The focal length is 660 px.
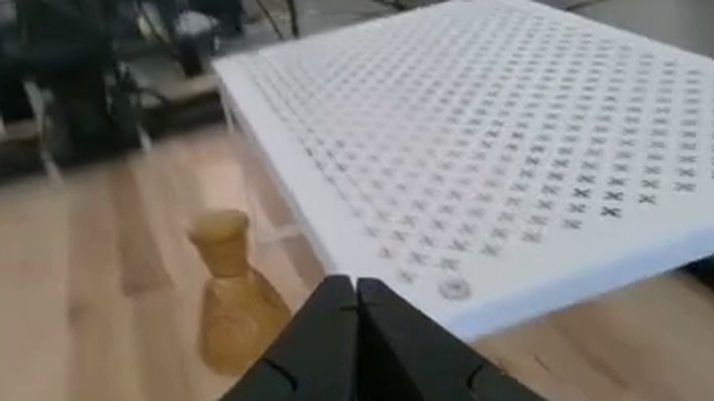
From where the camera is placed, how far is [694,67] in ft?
1.107

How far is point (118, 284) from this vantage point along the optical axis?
0.505 meters

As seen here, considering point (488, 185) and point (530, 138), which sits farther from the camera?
point (530, 138)

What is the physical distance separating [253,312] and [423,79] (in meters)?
0.173

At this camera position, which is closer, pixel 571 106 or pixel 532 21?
pixel 571 106

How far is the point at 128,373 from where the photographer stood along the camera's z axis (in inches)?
16.38

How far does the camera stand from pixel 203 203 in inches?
23.49

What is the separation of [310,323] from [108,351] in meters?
0.400

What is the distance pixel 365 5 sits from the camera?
3.626 meters

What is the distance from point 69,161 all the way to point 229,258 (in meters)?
0.398

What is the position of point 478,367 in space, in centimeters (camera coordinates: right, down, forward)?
(1.3, 1.8, 7.4)

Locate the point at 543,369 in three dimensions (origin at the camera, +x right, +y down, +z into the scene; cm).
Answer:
(10.5, 9.6, 38.7)

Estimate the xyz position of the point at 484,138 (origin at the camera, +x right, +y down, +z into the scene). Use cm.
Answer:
(5.7, -2.8, 30.4)

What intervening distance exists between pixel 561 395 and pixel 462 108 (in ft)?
0.547

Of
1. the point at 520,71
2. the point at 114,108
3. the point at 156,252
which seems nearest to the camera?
the point at 520,71

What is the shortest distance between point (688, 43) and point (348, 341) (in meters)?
3.215

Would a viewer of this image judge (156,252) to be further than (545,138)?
Yes

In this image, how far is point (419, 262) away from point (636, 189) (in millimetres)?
85

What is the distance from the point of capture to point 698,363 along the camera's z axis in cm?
38.1

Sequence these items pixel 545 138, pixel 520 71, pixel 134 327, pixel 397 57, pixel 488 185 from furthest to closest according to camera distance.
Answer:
pixel 134 327 → pixel 397 57 → pixel 520 71 → pixel 545 138 → pixel 488 185

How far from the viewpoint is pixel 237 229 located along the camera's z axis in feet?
1.258

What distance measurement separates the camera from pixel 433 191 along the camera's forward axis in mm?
272

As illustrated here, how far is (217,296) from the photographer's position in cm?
40.4
